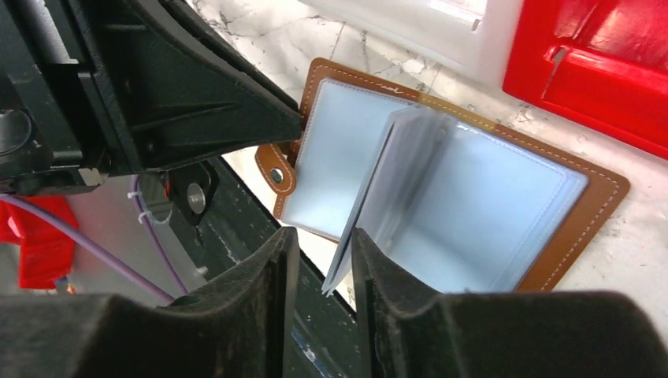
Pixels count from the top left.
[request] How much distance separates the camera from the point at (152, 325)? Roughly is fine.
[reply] The camera sees the point at (152, 325) at a depth of 4 cm.
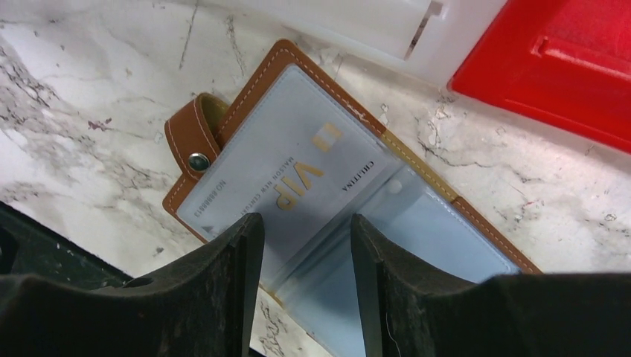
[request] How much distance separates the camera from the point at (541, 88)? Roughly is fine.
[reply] The camera sees the point at (541, 88) at a depth of 9 cm.
